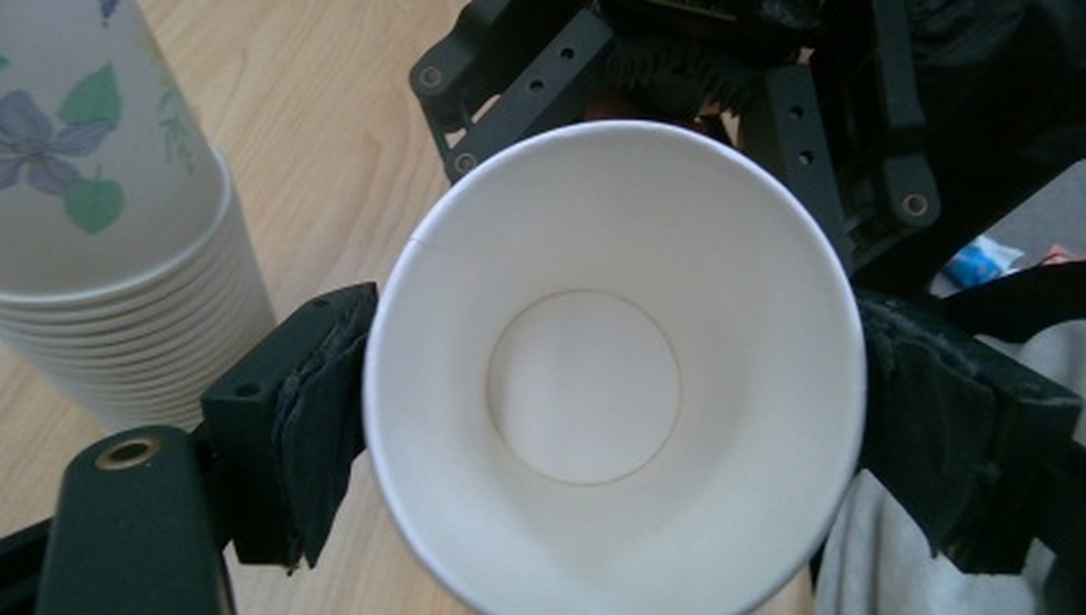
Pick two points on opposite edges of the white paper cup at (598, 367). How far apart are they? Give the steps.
Physical size: about 6.3 cm
Edges: (367, 365), (862, 371)
Size in the image = sqrt((862 - 367)^2 + (371 - 365)^2) = 495 px
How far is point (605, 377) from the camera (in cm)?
10.1
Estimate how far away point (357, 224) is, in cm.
29.3
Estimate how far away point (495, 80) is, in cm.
12.8
